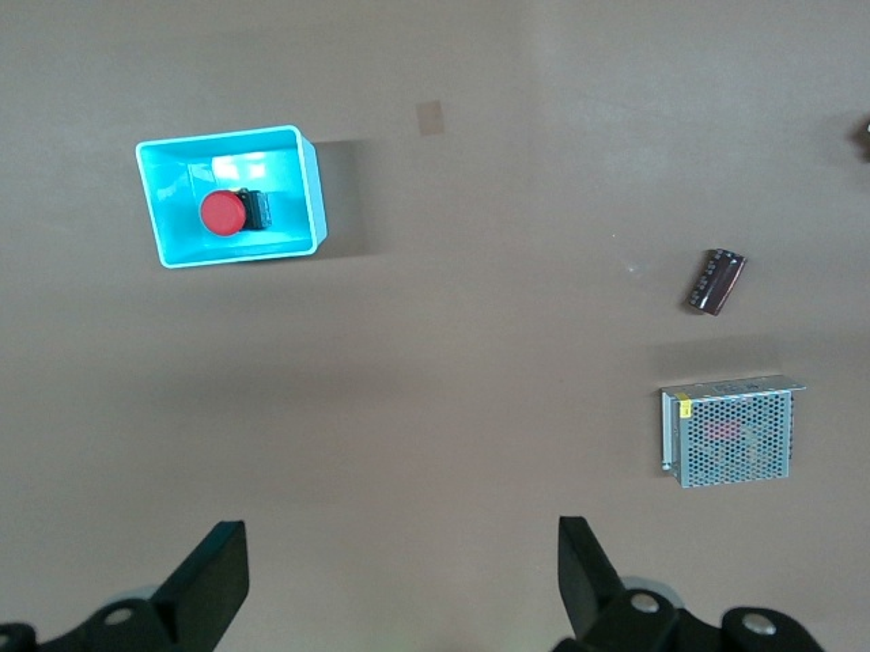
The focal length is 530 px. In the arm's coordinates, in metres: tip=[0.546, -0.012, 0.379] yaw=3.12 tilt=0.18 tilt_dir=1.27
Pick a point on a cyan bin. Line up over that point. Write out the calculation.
Cyan bin: at (316, 190)
Spot straight below the gripper: (447, 293)
Error right in the image ≈ -0.119 m
Error up in the image ≈ 0.104 m
Image right, in the arm's axes = (cos(yaw), sin(yaw)) = (cos(3.12), sin(3.12)) = (-1.000, 0.022)
Image up, in the arm's axes = (-sin(yaw), cos(yaw)) = (-0.022, -1.000)
Move = error right · image right + error up · image up = -0.119 · (-1.000, 0.022) + 0.104 · (-0.022, -1.000) = (0.117, -0.107) m
Goal = tip + move = (0.546, -0.012) + (0.117, -0.107) = (0.663, -0.119) m
Distance to move = √(0.117² + (-0.107)²) = 0.159 m
Already lined up (within 0.02 m)? 0.159 ≥ 0.02, so no
